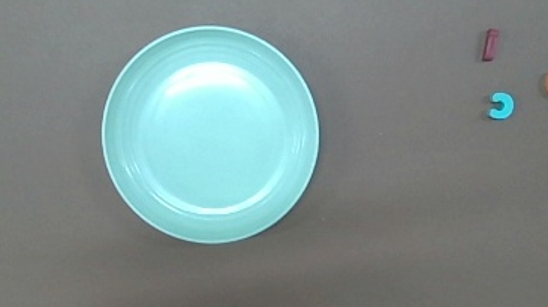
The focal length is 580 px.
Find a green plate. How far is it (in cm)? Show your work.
Location: (210, 134)
Opposite edges: (102, 135), (319, 135)
Size in pixels = 319 - 102 = 217 px
True size ~ 19.8 cm
Distance = focal length * true size / size in pixels = 580 * 19.8 / 217 = 52.9 cm
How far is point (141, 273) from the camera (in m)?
0.572
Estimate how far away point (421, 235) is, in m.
0.565
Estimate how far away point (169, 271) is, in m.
0.572
